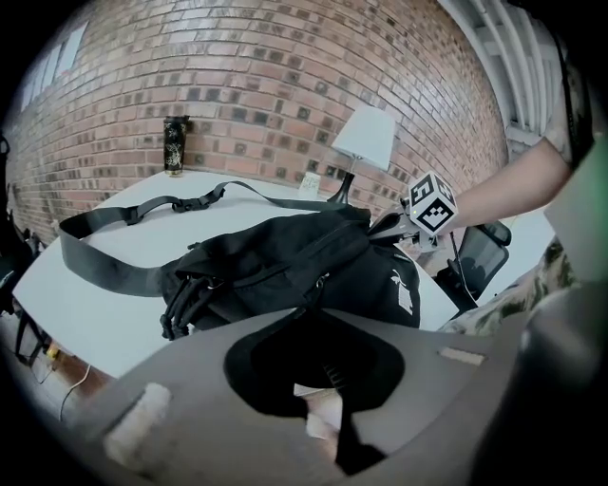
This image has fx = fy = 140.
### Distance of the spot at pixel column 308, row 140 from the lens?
about 48.4 cm

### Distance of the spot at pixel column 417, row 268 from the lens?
about 31.3 cm

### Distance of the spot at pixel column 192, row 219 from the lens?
about 21.2 cm

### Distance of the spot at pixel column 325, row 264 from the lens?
about 14.8 cm

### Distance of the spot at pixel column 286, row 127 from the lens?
about 43.9 cm

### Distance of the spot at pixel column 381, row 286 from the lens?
about 15.3 cm

